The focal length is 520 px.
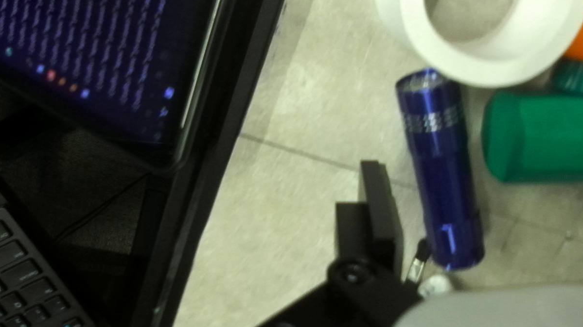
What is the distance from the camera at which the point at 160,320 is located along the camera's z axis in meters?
0.261

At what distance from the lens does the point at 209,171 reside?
0.750 feet

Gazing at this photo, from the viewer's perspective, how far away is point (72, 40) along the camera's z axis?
212 mm

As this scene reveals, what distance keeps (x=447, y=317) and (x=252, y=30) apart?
15.7 cm

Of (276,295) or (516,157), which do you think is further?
(276,295)

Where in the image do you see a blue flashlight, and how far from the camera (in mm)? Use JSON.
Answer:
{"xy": [447, 180], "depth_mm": 213}

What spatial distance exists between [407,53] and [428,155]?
4.3 cm

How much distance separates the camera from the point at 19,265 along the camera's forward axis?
1.388 feet

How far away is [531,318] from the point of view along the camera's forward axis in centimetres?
7.5

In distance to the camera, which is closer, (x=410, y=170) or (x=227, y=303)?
(x=410, y=170)

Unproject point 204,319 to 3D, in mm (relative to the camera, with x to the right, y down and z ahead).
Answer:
(-43, 77, 258)

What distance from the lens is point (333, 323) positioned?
0.334 feet

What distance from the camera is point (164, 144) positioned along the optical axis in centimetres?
20.3

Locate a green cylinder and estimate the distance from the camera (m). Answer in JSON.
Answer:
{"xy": [552, 138], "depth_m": 0.193}

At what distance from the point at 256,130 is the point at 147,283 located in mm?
93

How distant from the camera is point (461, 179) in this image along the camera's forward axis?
21.4 centimetres

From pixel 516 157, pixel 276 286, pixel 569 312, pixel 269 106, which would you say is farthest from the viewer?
pixel 276 286

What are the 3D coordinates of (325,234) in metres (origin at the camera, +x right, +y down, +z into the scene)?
(0.016, 0.034, 0.244)

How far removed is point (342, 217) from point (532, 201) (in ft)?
0.497
